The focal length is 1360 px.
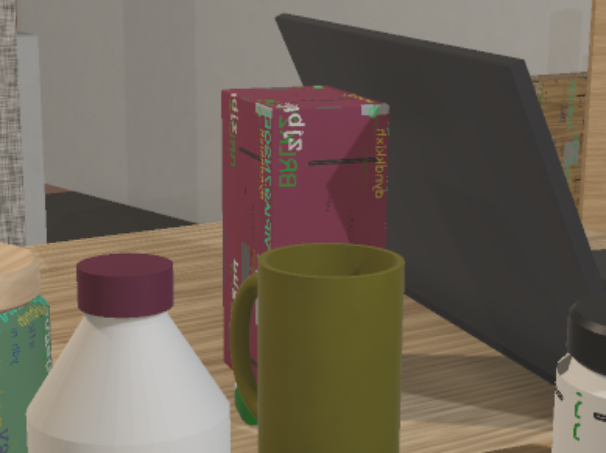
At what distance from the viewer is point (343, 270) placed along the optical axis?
0.642m

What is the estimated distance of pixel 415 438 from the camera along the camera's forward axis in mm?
703

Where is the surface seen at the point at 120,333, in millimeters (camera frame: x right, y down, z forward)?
(-55, 33, 413)

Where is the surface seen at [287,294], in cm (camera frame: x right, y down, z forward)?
(-0.7, 3.0, 58.7)

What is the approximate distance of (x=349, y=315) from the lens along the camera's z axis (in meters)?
0.584

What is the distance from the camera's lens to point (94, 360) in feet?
1.351

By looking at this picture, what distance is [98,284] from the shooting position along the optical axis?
1.346ft

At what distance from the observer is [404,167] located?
2.761 feet

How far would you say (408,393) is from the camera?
2.532 feet

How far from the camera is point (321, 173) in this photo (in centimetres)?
72.1

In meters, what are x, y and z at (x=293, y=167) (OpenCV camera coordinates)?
(-0.005, -0.031, 0.714)

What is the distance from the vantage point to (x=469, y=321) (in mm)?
873
